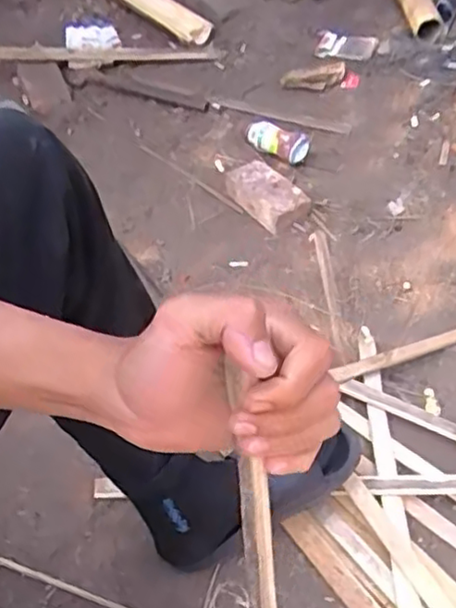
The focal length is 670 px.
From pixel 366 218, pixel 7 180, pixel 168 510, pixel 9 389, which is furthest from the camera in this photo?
pixel 366 218

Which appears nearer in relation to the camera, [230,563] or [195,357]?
[195,357]

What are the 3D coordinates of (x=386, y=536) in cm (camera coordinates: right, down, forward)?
(18.5, 27.2, 75.2)

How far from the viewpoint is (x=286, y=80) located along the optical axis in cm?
147.8

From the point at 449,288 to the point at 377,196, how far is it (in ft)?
0.771

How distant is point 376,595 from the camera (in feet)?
2.396

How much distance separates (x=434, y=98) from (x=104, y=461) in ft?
3.497

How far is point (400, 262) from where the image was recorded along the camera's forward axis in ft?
3.585

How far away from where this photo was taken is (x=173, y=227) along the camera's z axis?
48.18 inches

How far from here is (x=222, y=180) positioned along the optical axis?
1265mm

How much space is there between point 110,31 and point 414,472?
4.413 feet

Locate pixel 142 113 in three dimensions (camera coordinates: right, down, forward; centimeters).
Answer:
(-18.0, -40.2, 147.3)

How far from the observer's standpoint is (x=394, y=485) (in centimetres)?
79.9

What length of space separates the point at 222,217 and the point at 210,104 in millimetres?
350

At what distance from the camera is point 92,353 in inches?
13.28

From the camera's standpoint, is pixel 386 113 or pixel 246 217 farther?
pixel 386 113

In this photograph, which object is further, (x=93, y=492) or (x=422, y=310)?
(x=422, y=310)

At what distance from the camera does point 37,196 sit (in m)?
0.459

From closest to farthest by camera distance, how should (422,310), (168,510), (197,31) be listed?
(168,510) → (422,310) → (197,31)

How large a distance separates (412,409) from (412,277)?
27.6cm

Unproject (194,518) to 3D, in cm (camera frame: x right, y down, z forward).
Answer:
(-3.7, 23.8, 72.1)

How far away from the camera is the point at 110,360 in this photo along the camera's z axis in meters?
0.332

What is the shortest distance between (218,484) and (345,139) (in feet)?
2.694
